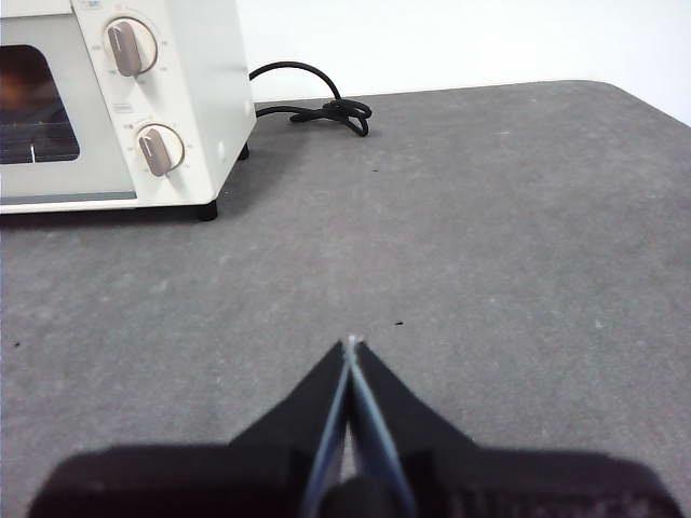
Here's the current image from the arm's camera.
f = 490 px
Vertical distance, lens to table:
214 mm
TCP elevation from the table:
117 mm
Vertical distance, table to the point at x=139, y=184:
48 mm
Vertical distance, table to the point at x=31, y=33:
164 mm
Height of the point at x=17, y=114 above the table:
108 mm
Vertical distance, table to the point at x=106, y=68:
138 mm
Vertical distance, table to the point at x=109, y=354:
0 mm
